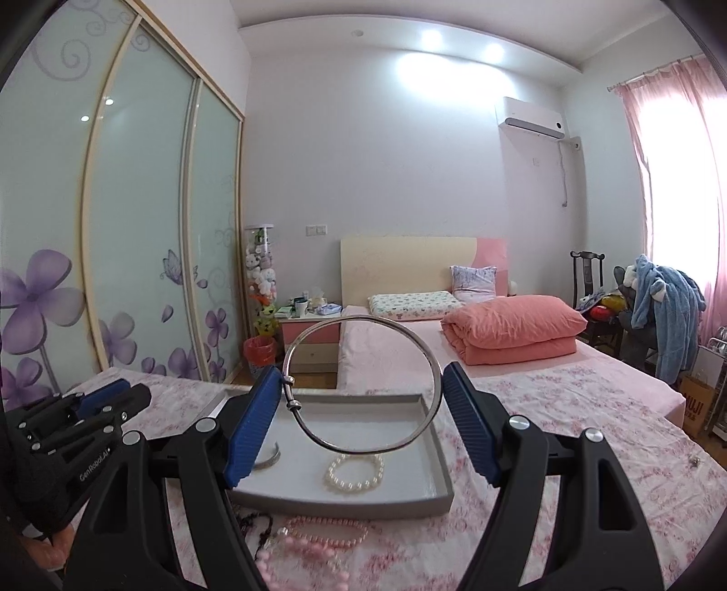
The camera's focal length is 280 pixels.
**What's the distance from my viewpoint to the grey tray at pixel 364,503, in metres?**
roughly 0.202m

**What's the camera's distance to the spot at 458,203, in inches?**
roughly 90.0in

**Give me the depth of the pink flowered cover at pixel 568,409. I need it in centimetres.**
roughly 33.9cm

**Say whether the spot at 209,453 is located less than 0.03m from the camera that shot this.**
no

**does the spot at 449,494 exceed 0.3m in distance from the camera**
no

